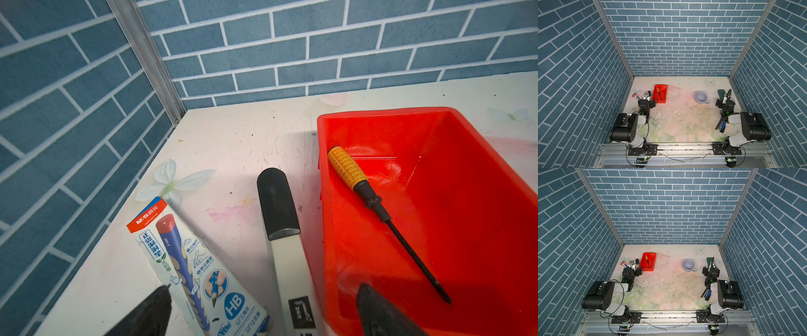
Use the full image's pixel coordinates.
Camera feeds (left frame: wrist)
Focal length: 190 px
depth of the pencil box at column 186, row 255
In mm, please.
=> Approximately 189 millimeters.
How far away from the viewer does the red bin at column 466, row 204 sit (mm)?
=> 167 millimeters or so.
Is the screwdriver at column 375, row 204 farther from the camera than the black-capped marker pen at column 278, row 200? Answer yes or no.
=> yes
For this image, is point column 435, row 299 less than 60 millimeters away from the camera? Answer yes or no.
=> no
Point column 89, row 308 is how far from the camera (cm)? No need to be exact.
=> About 19 centimeters from the camera.
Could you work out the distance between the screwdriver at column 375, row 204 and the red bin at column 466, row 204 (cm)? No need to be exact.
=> The distance is about 7 centimeters.
